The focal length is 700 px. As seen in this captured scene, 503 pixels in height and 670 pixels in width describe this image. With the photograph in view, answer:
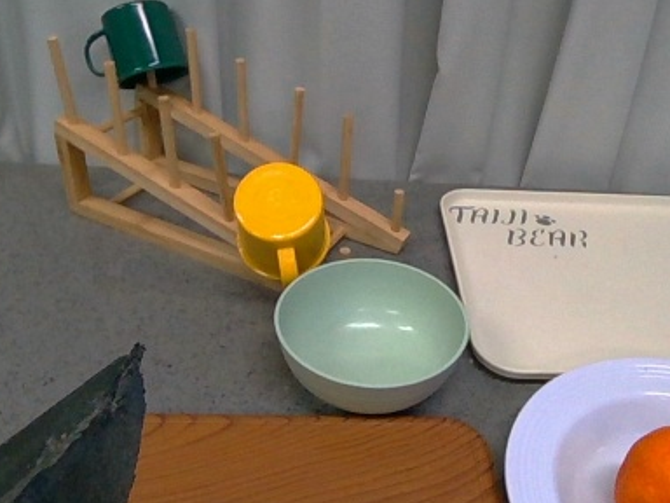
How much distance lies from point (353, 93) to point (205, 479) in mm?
426

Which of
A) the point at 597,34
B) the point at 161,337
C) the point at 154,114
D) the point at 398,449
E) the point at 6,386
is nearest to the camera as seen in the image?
the point at 398,449

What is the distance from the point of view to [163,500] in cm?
41.4

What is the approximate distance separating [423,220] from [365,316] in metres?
0.200

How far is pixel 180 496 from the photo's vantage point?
1.364 ft

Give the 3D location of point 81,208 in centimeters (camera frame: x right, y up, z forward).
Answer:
(-25.0, 4.2, 69.6)

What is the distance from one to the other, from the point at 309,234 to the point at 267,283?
0.097 metres

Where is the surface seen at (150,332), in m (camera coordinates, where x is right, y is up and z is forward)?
(-0.145, -0.064, 0.556)

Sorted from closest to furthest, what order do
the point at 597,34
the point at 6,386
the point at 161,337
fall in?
the point at 6,386 → the point at 161,337 → the point at 597,34

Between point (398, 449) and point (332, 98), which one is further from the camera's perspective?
point (332, 98)

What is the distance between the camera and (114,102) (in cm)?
61.0

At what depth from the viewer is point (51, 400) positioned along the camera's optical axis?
491mm

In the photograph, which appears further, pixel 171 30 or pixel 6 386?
pixel 171 30

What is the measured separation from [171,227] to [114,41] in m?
0.194

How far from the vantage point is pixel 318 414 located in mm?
492

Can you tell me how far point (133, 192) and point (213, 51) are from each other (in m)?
0.165

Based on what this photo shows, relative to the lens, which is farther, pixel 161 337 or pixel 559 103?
pixel 559 103

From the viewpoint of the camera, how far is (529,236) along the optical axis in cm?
69.4

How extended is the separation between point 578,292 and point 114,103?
442 millimetres

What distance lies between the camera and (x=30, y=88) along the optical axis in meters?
0.748

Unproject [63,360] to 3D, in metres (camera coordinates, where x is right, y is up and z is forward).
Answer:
(-0.202, -0.081, 0.526)

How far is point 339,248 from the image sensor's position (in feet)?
2.157

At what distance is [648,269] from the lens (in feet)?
2.141
